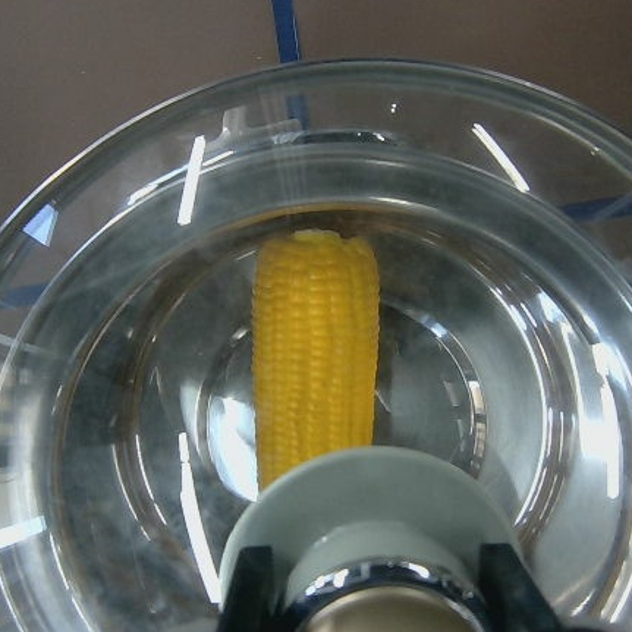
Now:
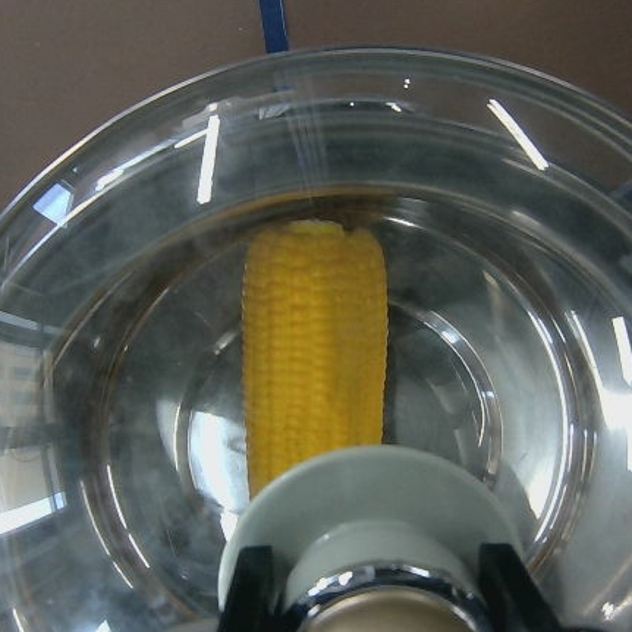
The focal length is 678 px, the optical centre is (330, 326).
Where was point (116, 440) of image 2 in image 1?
[142, 420]
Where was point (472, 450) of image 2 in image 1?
[461, 438]
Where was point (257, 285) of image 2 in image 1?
[264, 286]
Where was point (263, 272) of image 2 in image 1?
[269, 274]
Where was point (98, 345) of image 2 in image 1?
[132, 336]
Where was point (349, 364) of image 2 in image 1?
[343, 356]
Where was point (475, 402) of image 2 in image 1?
[463, 394]
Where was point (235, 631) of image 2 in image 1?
on the gripper
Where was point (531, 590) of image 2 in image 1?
on the gripper
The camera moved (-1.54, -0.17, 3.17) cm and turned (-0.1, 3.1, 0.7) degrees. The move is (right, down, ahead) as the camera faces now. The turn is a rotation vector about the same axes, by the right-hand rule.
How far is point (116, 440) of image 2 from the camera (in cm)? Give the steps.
Same point in image 1: (142, 420)
Lens distortion: small
Without the rotation = (142, 420) rotated by (0.1, -3.1, -0.7) degrees = (103, 423)
Disparity in y = 423 - 440 = -17 px
Pixels from centre = 423 - 326 = 97 px
Depth = (focal length * move down - pixels from centre * move ahead) / disparity = (678 * (-0.17) - 97 * 3.17) / (-17) = (-115.26 - 307.49) / (-17) = -422.75 / (-17) = 24.9 cm
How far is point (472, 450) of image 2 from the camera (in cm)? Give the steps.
Same point in image 1: (461, 438)
Lens distortion: small
Without the rotation = (461, 438) rotated by (0.1, -3.1, -0.7) degrees = (425, 434)
Disparity in x = 425 - 472 = -47 px
Pixels from centre = 425 - 330 = 95 px
Depth = (focal length * move right - pixels from centre * move ahead) / disparity = (678 * (-1.54) - 95 * 3.17) / (-47) = (-1044.12 - 301.15) / (-47) = -1345.27 / (-47) = 28.6 cm
